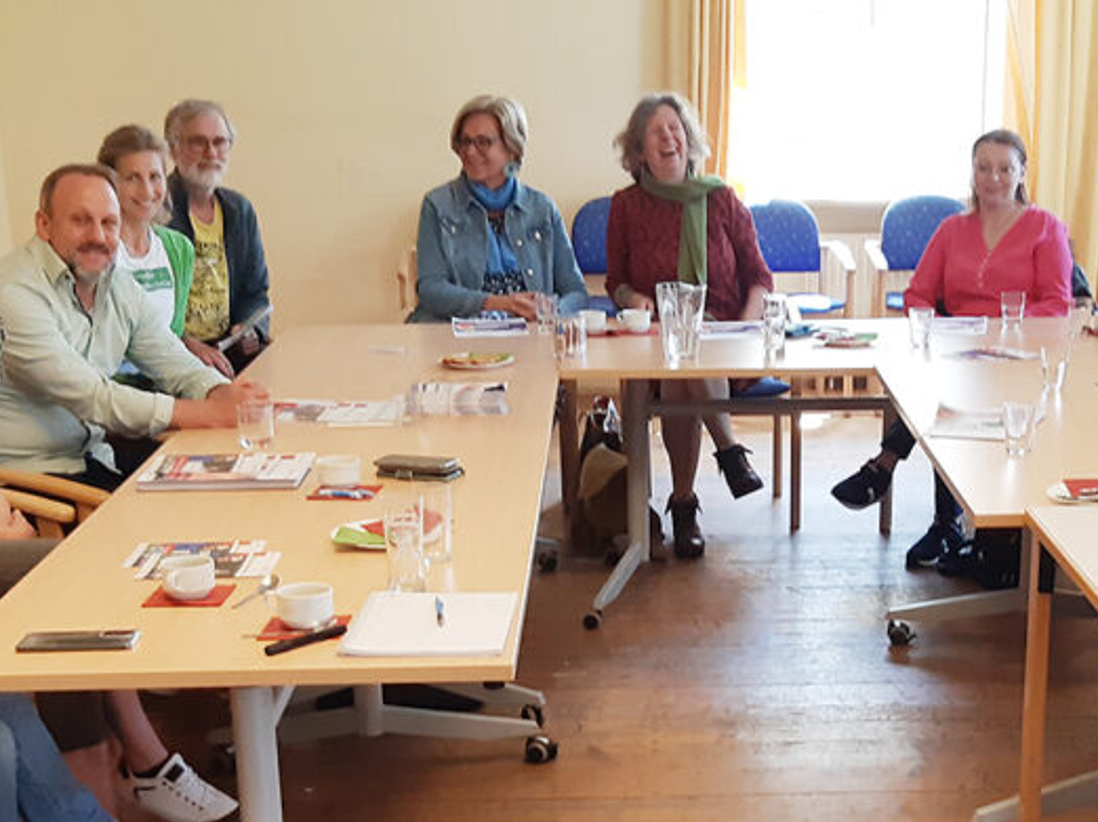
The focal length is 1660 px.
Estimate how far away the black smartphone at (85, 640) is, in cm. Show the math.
Opposite edges: (18, 642), (138, 640)
Physical size across the line of sight ≈ 14.8 cm
Size in pixels = √((138 − 18)² + (642 − 640)²) = 120 px
Distance from the camera = focal length × physical size / size in pixels = 1660 × 14.8 / 120 = 204.7 cm
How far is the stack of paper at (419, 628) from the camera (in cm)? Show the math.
Opposite edges: (347, 625), (514, 623)
Physical size across the line of sight ≈ 21.1 cm
Size in pixels = √((514 − 347)² + (625 − 623)²) = 167 px
Distance from the camera = focal length × physical size / size in pixels = 1660 × 21.1 / 167 = 209.7 cm
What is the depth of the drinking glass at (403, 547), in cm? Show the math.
Opposite edges: (401, 490), (408, 591)
Physical size across the line of sight ≈ 13.7 cm
Size in pixels = √((408 − 401)² + (591 − 490)²) = 101 px
Distance from the camera = focal length × physical size / size in pixels = 1660 × 13.7 / 101 = 225.2 cm
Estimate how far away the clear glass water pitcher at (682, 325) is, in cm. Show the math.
Opposite edges: (677, 281), (677, 368)
Physical size across the line of sight ≈ 21.9 cm
Size in pixels = 368 − 281 = 87 px
Distance from the camera = focal length × physical size / size in pixels = 1660 × 21.9 / 87 = 417.9 cm
